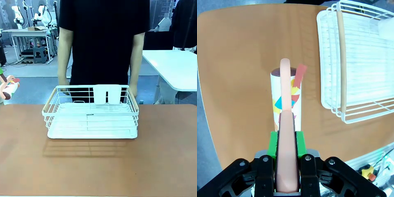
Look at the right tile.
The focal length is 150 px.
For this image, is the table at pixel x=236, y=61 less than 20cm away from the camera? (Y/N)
N
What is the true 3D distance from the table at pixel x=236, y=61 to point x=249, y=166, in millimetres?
345mm
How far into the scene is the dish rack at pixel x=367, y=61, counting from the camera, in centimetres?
48.9cm
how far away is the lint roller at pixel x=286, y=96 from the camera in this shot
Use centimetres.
15.4cm
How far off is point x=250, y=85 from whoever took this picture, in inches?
15.9in
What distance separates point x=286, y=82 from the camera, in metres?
0.154m
